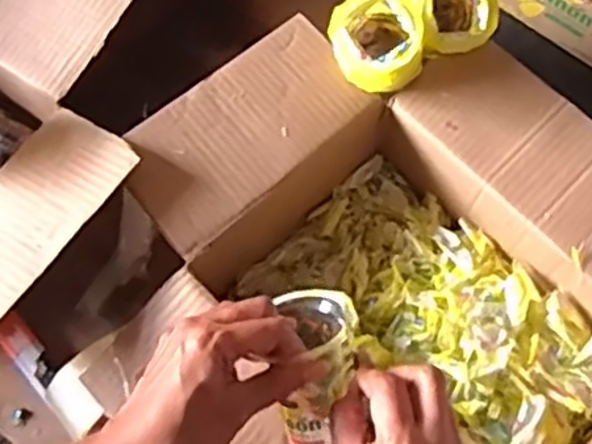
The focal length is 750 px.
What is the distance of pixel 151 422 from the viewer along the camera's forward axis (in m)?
0.429

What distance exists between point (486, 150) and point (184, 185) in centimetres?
26.9

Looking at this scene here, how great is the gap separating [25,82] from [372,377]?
44.0 cm

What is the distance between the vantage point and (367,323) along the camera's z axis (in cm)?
70.8

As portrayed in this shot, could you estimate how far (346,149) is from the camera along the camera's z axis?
0.710m

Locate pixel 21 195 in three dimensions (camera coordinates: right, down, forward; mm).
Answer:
(-226, -25, 635)

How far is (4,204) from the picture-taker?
633mm

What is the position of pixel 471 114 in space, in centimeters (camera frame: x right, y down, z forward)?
(16.2, -9.9, 67.6)

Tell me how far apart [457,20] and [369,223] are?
0.731 ft

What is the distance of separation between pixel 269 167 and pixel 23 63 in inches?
9.97

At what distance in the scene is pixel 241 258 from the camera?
28.29 inches

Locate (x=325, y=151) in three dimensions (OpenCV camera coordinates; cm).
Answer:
(2.8, -6.6, 68.4)

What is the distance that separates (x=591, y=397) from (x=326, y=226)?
0.929ft

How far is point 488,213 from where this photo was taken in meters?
0.676

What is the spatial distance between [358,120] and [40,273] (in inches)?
11.81

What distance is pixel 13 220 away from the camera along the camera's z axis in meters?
0.620

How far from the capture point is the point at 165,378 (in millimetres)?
439

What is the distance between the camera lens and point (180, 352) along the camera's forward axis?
440 millimetres
